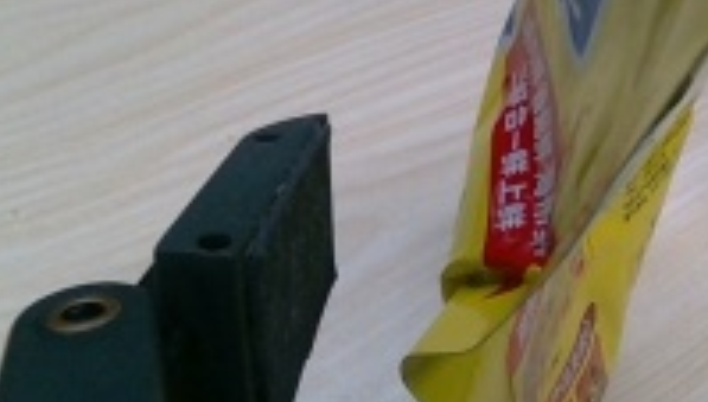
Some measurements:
what is distance of the surface at x=179, y=147 to the camera
[inches] No need to be exact. Spell it out.
Ten inches
I'd like to know how much farther the surface at x=250, y=55 is than the surface at x=453, y=204 from where the camera is. [inches] No need to be exact. Spell it out.
Two inches
camera to the surface at x=311, y=329 distance pls
[inches] No need to be exact. Spell it out.
Four inches
Does the surface at x=133, y=5 sit beyond the 8 inches mark from the camera? Return a boolean.
True
